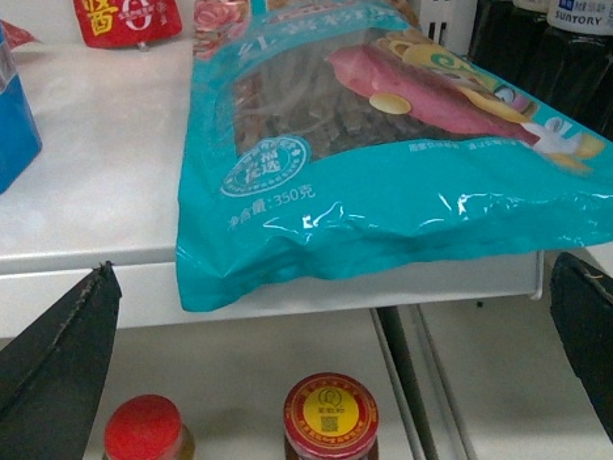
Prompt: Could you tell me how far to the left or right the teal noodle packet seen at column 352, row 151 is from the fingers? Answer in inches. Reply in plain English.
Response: Lining my fingers up with the teal noodle packet seen at column 352, row 151 takes a sideways move of 0.9 in right.

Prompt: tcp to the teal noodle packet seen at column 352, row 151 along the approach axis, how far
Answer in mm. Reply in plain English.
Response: Measured along the approach axis, the fingertips are short of the teal noodle packet seen at column 352, row 151 by 128 mm.

